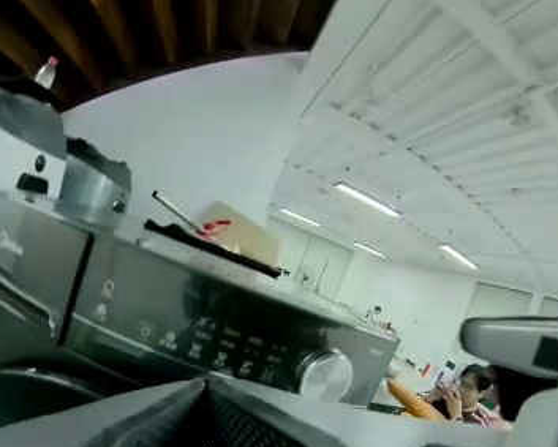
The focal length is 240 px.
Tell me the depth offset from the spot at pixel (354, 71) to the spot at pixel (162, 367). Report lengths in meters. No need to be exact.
-1.8 metres
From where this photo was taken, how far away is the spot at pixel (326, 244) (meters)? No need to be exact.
6.6 metres
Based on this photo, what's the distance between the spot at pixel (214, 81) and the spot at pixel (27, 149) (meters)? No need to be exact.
1.5 metres
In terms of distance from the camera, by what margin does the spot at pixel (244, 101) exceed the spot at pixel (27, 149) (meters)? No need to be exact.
1.3 metres
